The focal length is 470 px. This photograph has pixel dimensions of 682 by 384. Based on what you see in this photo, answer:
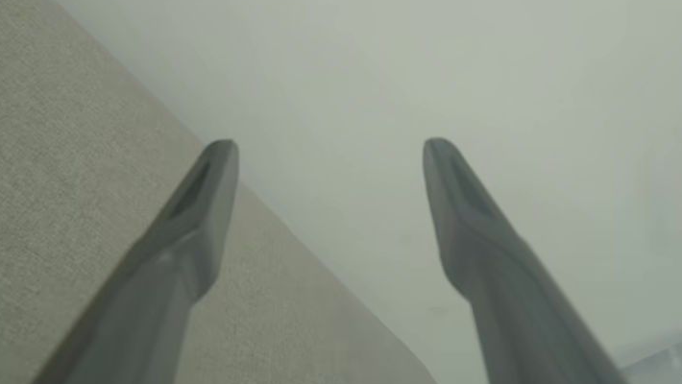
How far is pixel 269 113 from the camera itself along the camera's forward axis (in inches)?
25.19

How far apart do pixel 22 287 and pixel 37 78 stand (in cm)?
15.0

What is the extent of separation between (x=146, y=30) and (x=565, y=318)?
0.589m

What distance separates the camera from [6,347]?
8.28 inches

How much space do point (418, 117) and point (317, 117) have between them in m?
0.147

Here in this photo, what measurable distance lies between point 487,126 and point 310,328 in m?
0.417

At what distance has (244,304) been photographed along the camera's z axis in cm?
37.8

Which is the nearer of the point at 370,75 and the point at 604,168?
the point at 370,75

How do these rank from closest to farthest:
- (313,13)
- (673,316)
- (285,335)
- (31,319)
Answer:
(31,319) → (285,335) → (313,13) → (673,316)

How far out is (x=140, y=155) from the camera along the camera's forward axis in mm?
359

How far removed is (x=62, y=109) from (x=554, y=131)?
0.669m

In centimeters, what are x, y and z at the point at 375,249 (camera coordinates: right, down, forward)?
(5.7, 9.5, 82.7)

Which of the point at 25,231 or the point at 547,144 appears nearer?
the point at 25,231

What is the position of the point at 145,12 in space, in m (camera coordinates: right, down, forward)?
(-0.234, -0.212, 0.534)

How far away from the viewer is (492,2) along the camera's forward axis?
58.4cm

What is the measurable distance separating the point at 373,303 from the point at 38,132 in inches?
28.15

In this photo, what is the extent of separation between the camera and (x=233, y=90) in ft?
2.004

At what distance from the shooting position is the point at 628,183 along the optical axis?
32.21 inches

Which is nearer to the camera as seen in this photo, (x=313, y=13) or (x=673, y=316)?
(x=313, y=13)

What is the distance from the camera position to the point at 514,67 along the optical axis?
648 mm

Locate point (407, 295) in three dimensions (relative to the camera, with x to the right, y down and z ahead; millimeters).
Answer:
(122, 189, 912)

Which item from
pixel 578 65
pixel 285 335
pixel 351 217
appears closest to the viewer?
pixel 285 335

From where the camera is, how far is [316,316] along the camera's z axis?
0.479 meters
